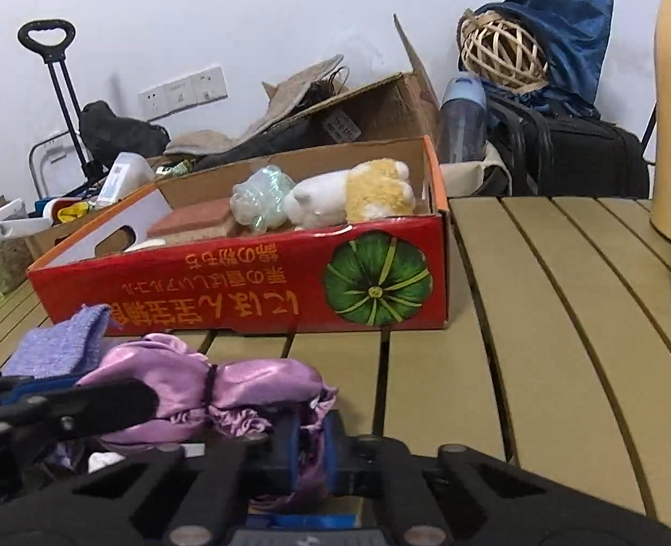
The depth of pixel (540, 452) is 14.0 centimeters.
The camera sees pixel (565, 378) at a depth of 17.2 centimeters.
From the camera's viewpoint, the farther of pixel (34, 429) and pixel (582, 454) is pixel (582, 454).
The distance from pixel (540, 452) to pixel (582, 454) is 2.0 centimeters.
